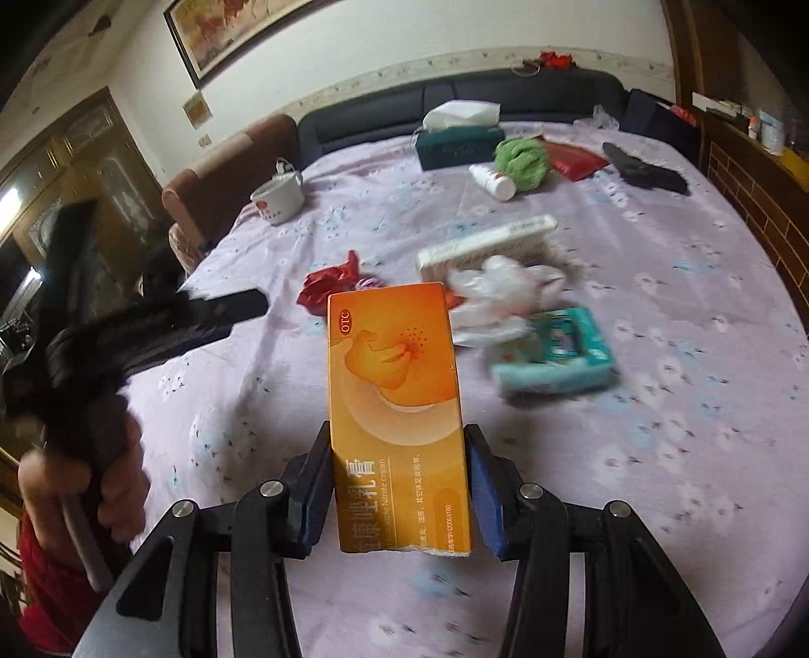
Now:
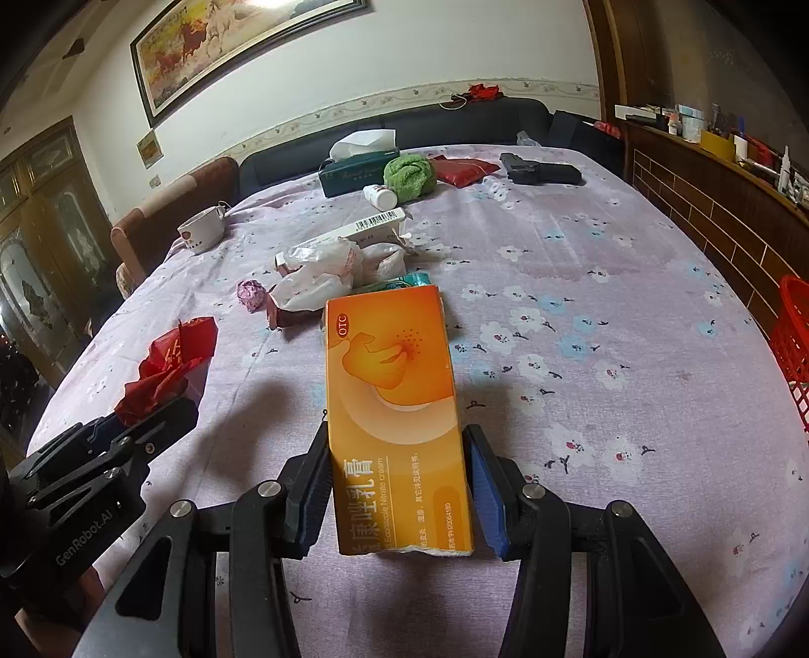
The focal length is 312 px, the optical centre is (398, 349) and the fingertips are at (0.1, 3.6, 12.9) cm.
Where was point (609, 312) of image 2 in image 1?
[728, 369]
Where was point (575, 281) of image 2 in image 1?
[703, 328]
